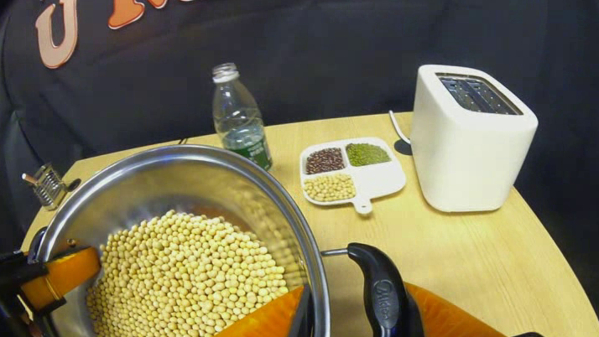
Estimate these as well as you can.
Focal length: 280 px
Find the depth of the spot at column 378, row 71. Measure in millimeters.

about 586 millimeters

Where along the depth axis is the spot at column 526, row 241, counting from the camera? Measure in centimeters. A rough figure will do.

about 24 centimeters

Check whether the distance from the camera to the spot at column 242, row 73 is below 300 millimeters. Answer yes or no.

no

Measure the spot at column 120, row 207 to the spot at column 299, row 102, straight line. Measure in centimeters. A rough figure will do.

about 51 centimeters

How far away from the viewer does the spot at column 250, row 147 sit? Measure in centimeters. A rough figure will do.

about 34 centimeters

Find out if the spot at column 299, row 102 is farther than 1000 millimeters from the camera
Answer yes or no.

no

